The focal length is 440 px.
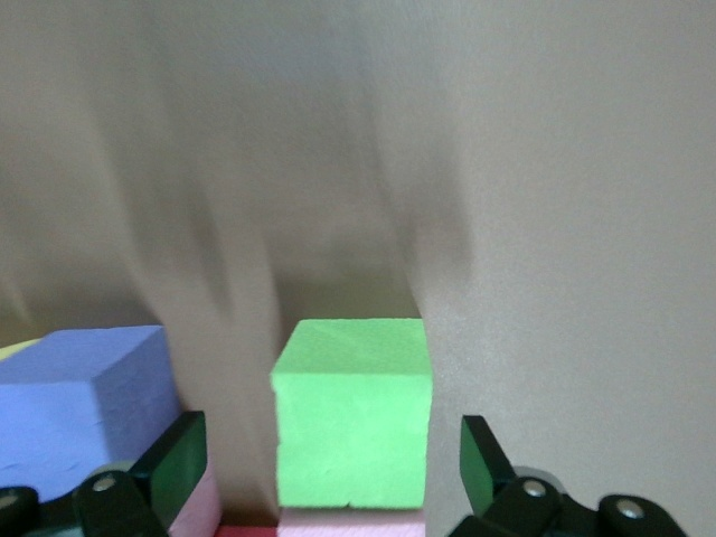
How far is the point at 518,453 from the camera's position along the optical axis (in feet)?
0.750

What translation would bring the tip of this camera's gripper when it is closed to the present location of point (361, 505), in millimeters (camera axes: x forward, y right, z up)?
(1, 10, -27)

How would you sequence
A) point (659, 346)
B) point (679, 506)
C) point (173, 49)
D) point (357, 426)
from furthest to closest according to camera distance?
point (679, 506)
point (659, 346)
point (173, 49)
point (357, 426)

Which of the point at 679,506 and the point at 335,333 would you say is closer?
the point at 335,333

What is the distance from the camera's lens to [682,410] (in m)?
0.217

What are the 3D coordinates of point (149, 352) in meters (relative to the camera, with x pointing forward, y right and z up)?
(0.210, -0.103, -0.039)

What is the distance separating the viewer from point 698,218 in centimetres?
19.4

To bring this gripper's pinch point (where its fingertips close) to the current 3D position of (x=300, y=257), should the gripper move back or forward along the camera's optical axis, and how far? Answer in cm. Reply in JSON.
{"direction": "forward", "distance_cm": 4.5}

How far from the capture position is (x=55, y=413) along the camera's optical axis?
0.172 meters

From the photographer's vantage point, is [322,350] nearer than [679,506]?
Yes

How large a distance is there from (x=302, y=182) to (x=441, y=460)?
0.532 feet

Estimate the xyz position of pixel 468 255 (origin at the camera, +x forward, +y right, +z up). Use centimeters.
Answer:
(20.4, 5.0, 0.8)

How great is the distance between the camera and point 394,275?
0.209 meters

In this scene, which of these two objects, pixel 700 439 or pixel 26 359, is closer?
pixel 26 359

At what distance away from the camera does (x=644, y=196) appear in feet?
0.633

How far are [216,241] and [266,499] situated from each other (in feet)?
0.492

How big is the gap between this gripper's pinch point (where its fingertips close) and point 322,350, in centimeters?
3.3

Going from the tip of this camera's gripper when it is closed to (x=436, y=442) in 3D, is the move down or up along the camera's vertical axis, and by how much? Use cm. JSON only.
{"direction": "down", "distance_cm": 2.8}

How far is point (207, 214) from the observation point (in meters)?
0.207

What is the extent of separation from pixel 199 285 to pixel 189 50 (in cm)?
10.8

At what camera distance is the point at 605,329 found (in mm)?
209

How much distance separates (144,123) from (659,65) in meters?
0.226

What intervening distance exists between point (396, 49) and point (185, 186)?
0.374 feet

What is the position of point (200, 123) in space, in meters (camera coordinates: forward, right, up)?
(0.197, -0.073, 0.068)

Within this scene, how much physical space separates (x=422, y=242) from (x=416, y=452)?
93 mm

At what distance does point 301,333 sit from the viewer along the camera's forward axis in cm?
19.3

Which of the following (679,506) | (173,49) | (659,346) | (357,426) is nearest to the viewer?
(357,426)
